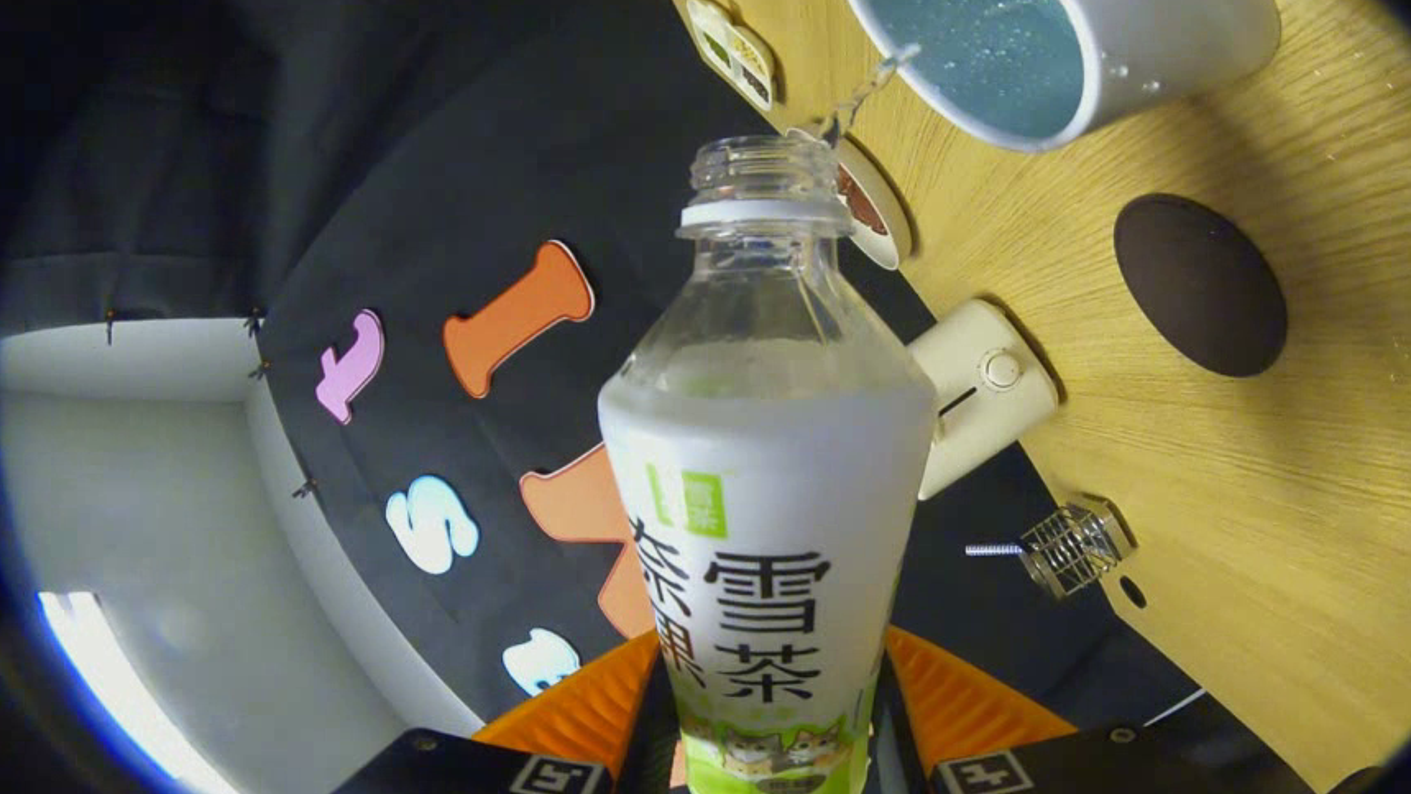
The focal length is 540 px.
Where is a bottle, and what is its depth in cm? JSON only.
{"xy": [771, 397], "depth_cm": 7.4}
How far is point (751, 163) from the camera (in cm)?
8.0
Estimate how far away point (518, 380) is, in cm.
74.6
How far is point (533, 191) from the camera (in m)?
0.713
